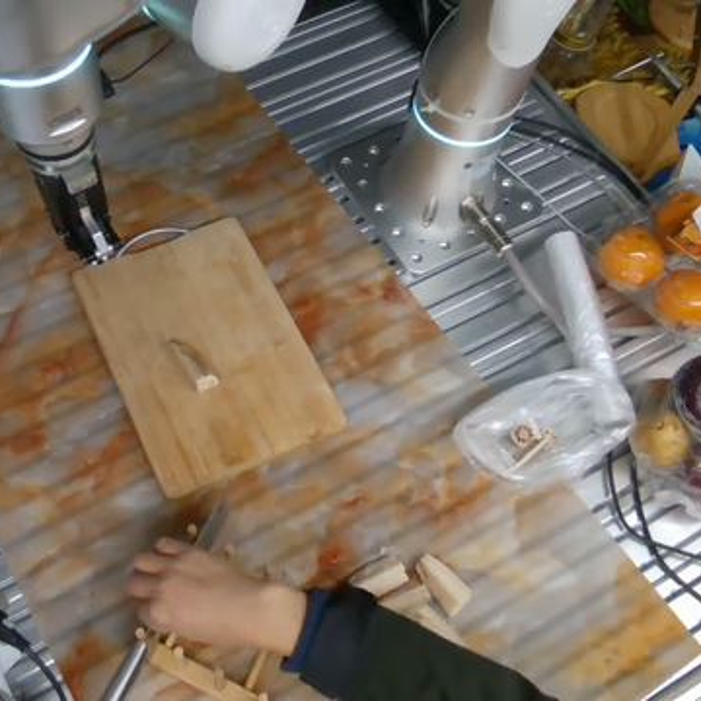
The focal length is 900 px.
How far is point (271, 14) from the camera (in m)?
0.631
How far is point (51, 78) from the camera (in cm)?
68.6
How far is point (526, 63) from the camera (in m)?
0.982
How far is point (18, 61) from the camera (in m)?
0.660
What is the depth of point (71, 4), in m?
0.638
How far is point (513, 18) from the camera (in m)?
0.896
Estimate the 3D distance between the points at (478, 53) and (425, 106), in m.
0.119
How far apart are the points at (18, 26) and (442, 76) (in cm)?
55.5
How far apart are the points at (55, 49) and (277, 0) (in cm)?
16.8
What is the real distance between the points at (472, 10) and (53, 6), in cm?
49.0
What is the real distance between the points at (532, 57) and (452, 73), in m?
0.086
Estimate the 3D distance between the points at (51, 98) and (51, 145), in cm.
5.1
